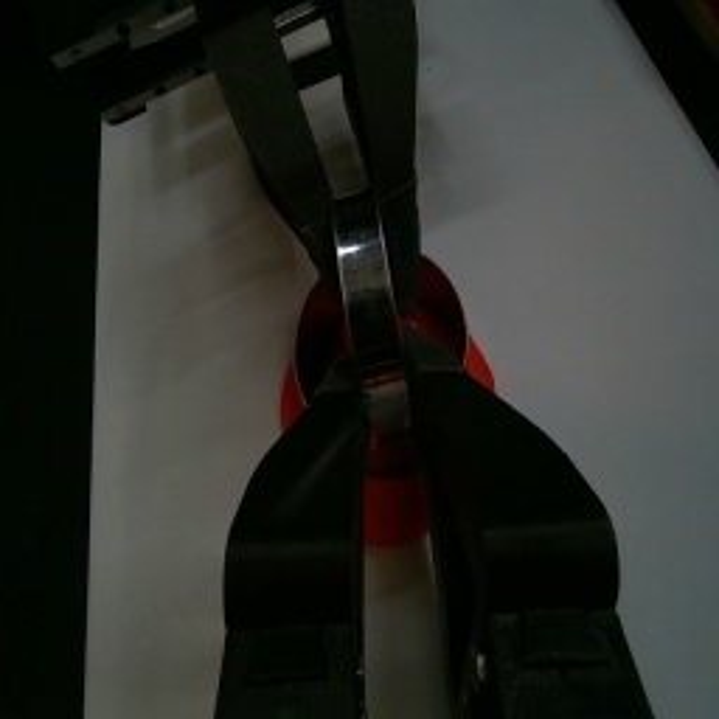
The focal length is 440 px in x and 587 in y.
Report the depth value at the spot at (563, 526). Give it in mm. 72
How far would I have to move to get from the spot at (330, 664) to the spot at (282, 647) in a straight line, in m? 0.008
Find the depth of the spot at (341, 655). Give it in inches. 2.7
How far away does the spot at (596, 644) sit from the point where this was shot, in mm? 67
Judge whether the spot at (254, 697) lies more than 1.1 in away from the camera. yes
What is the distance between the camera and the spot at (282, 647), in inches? 2.7
